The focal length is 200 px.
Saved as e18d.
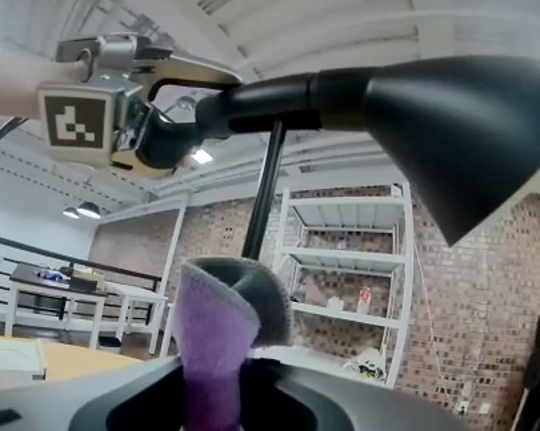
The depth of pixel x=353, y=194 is 2.27 m.
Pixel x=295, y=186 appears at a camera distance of 2.65 m.
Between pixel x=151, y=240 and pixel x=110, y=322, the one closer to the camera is pixel x=110, y=322.
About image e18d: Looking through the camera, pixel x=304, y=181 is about 2.62 m away.
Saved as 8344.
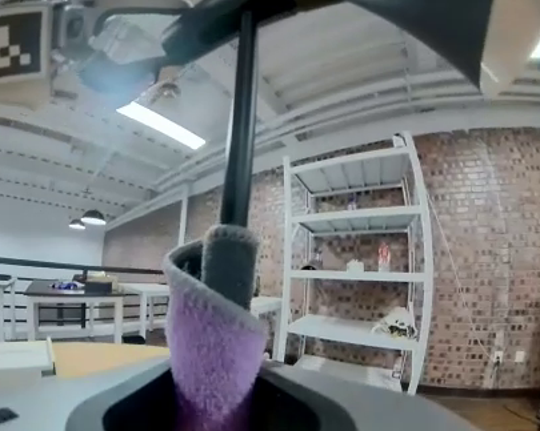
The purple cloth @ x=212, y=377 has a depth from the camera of 0.06 m.
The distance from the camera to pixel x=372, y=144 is 2.13 m.
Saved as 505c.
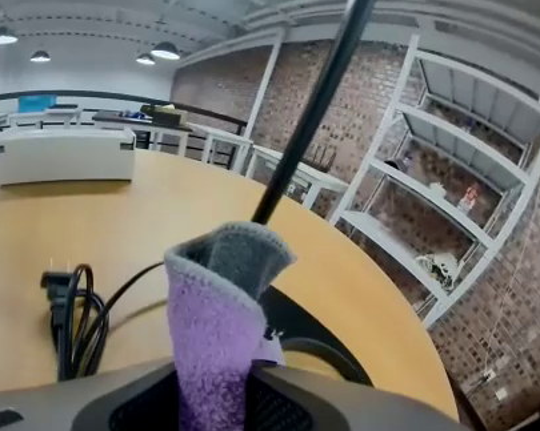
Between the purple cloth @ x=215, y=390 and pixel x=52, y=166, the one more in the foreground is the purple cloth @ x=215, y=390.
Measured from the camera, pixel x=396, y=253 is 1.27 m away.
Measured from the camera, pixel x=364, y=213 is 1.89 m away.
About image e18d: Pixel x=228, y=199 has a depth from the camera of 3.06 m.
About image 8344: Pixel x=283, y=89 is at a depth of 2.22 m.
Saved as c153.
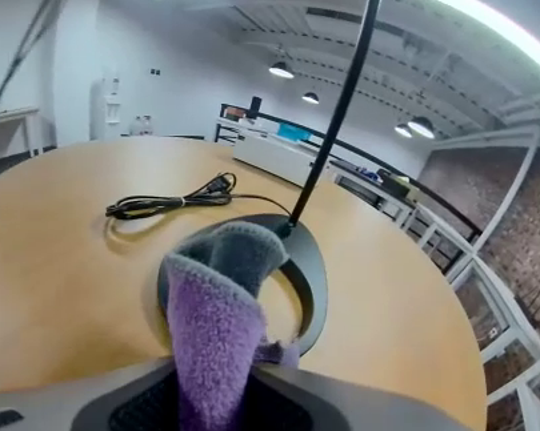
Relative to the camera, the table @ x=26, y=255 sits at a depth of 0.09 m.
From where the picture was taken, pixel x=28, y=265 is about 0.08 m away.
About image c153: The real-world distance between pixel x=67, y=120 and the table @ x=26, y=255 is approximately 3.51 m.
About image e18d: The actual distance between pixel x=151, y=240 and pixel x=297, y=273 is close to 3.06 m.
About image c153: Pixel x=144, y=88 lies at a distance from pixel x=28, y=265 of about 4.23 m.
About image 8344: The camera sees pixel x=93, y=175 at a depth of 2.83 m.
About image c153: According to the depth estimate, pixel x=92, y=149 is 0.34 m from the camera.
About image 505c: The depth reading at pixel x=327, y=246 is 0.39 m.
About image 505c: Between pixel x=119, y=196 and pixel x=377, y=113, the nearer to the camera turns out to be pixel x=119, y=196.
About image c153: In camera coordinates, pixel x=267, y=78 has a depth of 5.66 m.
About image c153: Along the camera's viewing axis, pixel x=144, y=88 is 2.97 m out.
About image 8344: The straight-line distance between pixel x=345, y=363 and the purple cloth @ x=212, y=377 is 2.12 m.
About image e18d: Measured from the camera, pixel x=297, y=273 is 2.12 m away.
